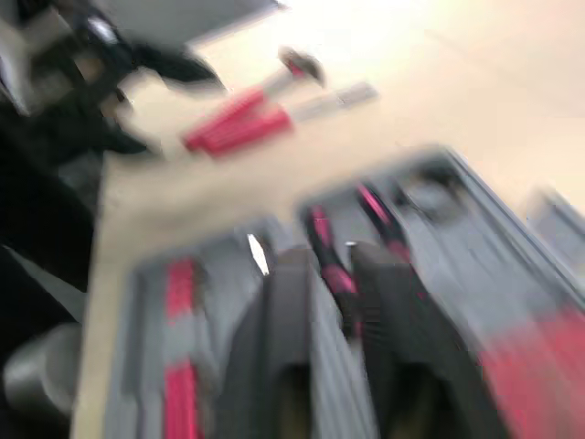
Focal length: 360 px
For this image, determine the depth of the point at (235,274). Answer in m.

0.235

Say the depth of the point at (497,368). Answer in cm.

14.9

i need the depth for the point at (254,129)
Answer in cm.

34.9

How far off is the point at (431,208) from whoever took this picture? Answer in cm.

22.4

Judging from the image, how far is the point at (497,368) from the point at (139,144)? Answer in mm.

228

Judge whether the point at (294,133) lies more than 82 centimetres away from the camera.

Nope

